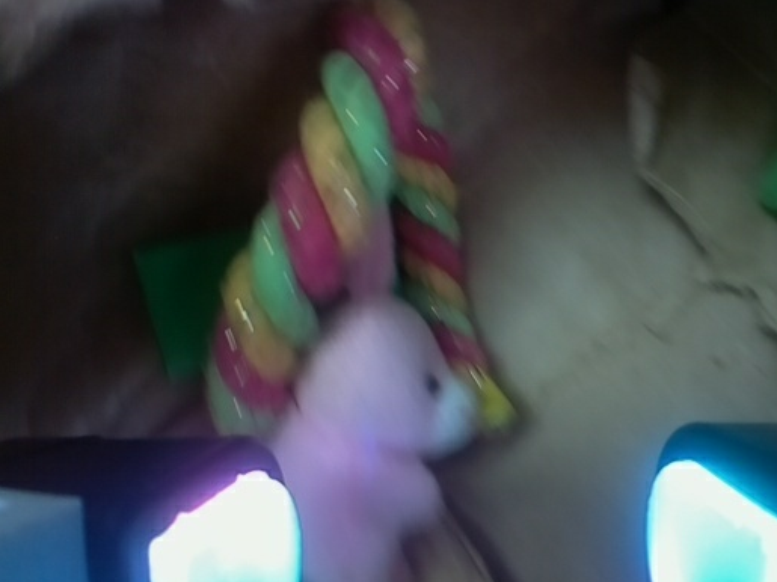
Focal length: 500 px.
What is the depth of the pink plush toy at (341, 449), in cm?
10.6
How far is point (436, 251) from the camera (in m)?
0.132
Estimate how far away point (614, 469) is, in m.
0.133
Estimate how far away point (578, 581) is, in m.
0.129
